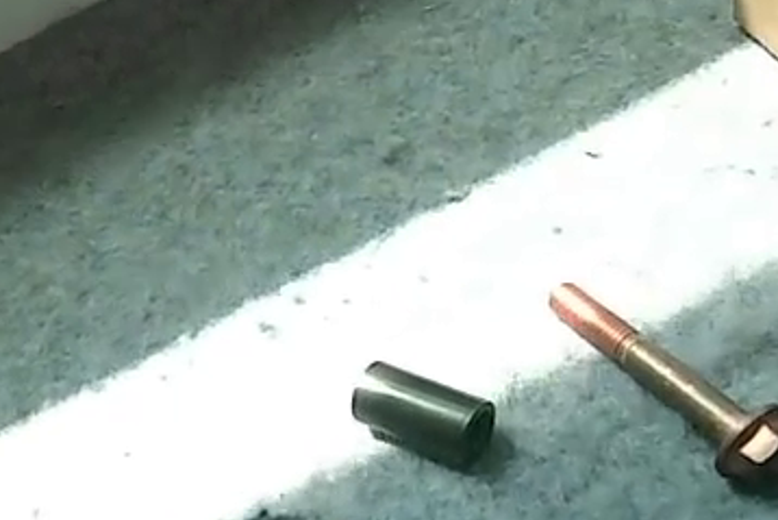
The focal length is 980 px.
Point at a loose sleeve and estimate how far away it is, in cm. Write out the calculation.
Position in the image: (422, 412)
Edge pixels: (353, 392), (490, 442)
Size in the image = sqrt((490 - 353)^2 + (442 - 392)^2) = 146 px
Physical size: about 3.8 cm
Depth = focal length * physical size / size in the image = 980 * 3.8 / 146 = 25.5 cm
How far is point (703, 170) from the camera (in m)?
0.28
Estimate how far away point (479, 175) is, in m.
0.31
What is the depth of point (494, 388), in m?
0.26
